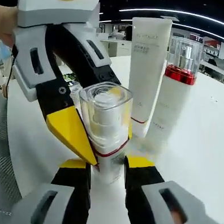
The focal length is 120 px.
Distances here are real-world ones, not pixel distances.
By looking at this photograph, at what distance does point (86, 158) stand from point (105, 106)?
43 mm

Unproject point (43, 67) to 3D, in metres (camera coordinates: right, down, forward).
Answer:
(-0.049, -0.032, 0.071)

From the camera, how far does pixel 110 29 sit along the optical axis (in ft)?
15.319

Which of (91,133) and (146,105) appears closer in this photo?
(91,133)

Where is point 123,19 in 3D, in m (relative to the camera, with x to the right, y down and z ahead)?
(0.587, -4.295, 4.349)

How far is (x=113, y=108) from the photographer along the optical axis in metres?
0.068

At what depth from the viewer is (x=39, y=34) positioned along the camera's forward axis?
7.0cm

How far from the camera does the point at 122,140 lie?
0.283ft

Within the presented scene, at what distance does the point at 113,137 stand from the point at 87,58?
0.070 m

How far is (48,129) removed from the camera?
0.205 meters

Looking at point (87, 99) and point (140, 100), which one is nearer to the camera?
point (87, 99)

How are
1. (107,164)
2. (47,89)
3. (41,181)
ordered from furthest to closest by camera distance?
(41,181) → (107,164) → (47,89)

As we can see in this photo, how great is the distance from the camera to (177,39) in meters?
0.103

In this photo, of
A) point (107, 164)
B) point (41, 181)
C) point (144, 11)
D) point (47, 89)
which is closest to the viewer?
point (47, 89)

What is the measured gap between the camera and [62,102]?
0.074m

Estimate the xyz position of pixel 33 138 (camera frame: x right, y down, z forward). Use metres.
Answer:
(-0.142, 0.052, 0.181)

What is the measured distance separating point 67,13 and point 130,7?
5.793 m

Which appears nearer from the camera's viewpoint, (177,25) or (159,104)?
(159,104)

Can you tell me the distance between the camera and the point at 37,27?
2.66 inches

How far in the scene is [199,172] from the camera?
140mm

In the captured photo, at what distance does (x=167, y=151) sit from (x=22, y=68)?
0.220 meters

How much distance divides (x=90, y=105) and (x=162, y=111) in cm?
10.7

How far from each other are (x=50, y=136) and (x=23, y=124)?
0.081 metres
